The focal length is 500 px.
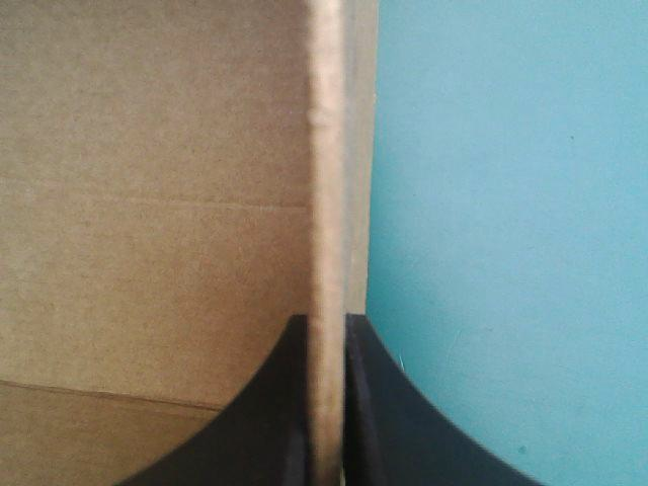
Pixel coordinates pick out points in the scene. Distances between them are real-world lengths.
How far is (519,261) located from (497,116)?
0.083 meters

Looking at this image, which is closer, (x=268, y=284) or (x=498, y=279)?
(x=268, y=284)

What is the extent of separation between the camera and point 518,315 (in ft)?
0.906

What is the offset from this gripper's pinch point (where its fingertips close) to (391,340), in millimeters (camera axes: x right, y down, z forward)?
(37, 37, 161)

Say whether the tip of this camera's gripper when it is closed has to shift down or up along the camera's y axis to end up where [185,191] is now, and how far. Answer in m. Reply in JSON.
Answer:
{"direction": "up", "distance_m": 0.042}

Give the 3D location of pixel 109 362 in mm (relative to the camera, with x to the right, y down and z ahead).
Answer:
(-76, 52, 181)

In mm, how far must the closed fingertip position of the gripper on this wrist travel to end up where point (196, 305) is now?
72

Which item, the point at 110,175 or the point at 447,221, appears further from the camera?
the point at 447,221

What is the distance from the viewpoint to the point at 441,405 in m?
0.277

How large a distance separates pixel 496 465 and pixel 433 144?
0.241 m

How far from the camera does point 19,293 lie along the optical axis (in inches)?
7.25

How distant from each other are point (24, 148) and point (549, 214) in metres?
0.252

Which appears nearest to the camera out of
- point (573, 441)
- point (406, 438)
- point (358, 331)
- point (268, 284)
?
point (406, 438)

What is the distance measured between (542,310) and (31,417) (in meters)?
0.243

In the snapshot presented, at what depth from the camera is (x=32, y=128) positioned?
0.580 ft

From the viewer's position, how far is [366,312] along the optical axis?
28.7 centimetres

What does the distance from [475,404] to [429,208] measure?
11.0 cm

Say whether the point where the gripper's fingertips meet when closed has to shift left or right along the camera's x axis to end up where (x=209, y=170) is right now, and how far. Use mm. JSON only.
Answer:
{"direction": "left", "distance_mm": 41}

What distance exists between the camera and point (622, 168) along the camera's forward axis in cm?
27.6

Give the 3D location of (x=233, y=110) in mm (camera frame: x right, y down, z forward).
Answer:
(-30, -36, 168)

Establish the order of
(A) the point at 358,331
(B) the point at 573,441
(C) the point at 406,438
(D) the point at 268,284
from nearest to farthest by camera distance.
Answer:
(C) the point at 406,438
(A) the point at 358,331
(D) the point at 268,284
(B) the point at 573,441

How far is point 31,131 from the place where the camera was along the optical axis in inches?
6.97

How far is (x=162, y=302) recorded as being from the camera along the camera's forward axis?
0.583 feet

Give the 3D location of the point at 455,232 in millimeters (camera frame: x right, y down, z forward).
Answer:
(75, 7, 284)

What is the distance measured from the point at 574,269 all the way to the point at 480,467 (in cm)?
24.2

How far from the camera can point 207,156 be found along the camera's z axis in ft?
0.564
